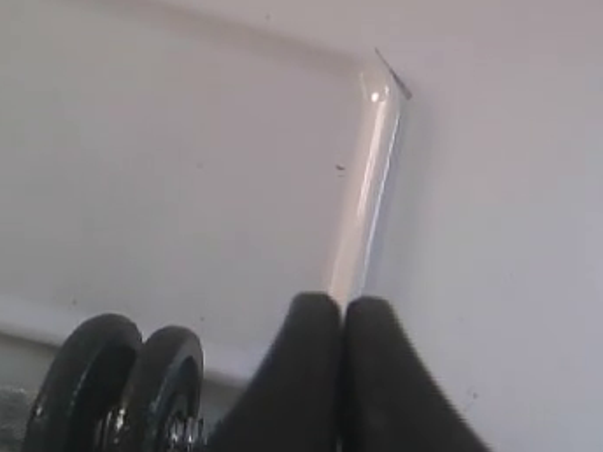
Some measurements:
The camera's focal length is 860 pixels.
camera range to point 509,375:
0.478m
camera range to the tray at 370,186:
0.510m
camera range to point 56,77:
0.516m
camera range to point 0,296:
0.464m
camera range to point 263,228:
0.493m
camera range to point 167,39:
0.533m
